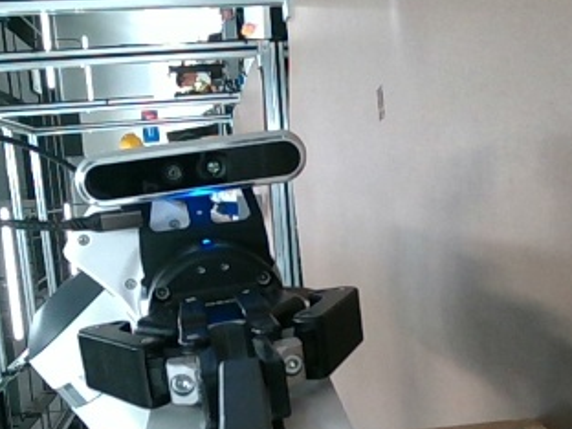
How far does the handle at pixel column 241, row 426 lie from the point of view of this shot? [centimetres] 18.0 cm.
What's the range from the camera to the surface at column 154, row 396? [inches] 10.3 in.
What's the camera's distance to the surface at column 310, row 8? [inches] 41.6 in.
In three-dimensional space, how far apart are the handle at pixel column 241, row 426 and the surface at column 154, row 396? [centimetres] 9.0 cm.
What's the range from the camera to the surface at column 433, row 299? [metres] 0.540 m.
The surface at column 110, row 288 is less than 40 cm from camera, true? Yes.
